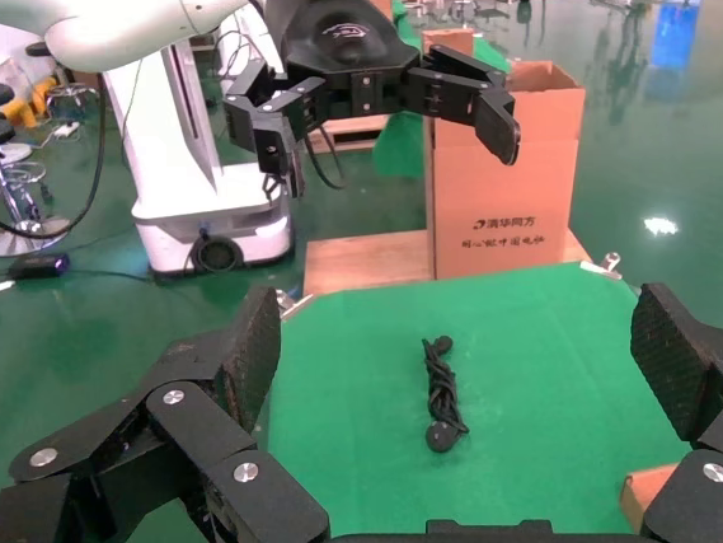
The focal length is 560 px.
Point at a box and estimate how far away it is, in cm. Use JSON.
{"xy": [497, 204], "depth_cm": 156.8}
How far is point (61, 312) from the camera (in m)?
2.253
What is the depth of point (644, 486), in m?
0.581
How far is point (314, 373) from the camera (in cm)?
81.2
